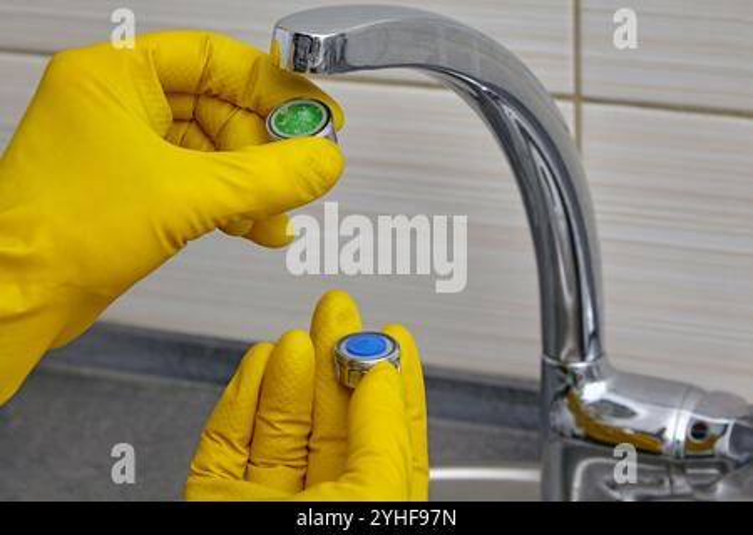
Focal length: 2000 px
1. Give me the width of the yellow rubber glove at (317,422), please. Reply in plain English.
About 8.6 centimetres across.
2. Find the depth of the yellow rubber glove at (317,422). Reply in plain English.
About 73.5 centimetres.
